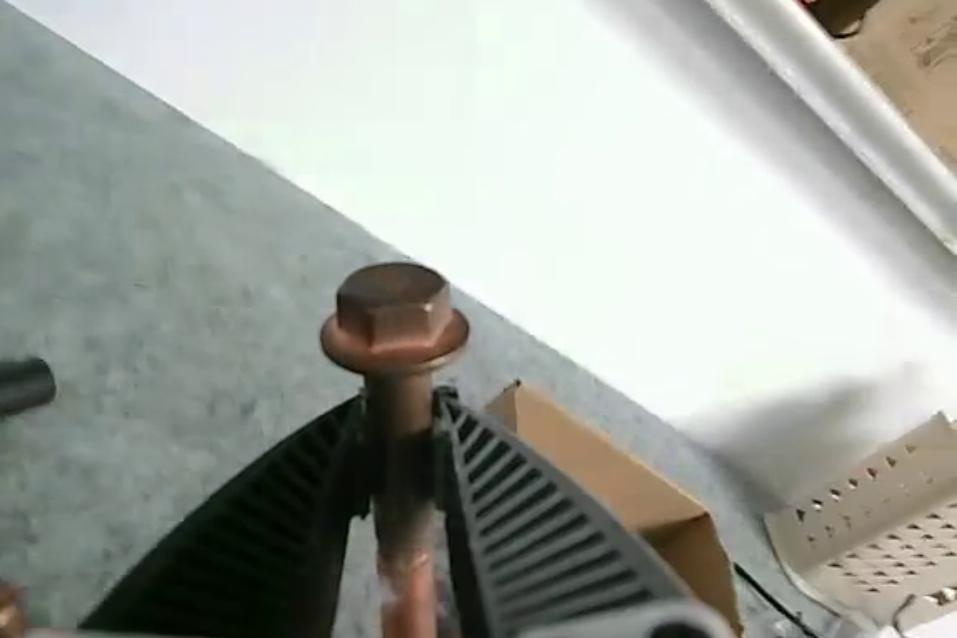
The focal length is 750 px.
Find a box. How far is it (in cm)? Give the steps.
Pixel: (651, 507)
Edge pixels: (512, 384), (733, 582)
Span in the image = √((733 − 512)² + (582 − 384)²) = 297 px
Physical span ≈ 16.7 cm
Distance from the camera = focal length × physical span / span in the image = 750 × 16.7 / 297 = 42.2 cm
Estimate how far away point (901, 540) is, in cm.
51.9
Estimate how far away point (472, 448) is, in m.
0.112
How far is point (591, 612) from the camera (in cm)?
8.0
